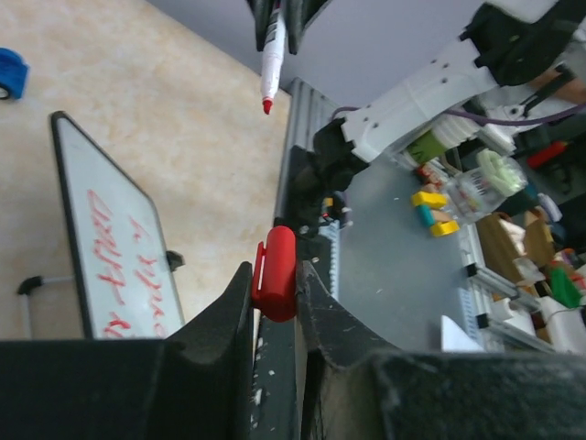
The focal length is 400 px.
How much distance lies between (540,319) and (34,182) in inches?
44.30

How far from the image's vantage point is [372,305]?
2.209 ft

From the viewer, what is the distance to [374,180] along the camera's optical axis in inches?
34.38

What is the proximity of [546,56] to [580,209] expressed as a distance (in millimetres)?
4161

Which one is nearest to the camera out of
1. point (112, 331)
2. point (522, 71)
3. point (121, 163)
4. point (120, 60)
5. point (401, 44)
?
point (112, 331)

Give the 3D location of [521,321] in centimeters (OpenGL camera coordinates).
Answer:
(54.5, -24.2, -96.2)

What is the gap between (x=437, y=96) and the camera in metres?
0.516

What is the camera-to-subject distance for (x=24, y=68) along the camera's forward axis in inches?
18.37

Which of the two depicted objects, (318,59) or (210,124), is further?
(318,59)

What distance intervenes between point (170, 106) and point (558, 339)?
3.352 ft

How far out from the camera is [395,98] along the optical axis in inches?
21.53

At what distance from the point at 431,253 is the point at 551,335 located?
1.339ft

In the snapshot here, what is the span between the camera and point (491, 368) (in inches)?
1.29

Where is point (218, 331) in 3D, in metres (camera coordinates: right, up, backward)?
(-0.016, -0.023, -0.081)

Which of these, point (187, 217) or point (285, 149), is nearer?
point (187, 217)

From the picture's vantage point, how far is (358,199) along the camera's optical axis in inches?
31.51

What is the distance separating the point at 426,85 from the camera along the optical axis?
0.520 m

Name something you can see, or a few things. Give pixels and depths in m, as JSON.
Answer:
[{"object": "red marker cap", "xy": [279, 272], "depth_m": 0.128}]
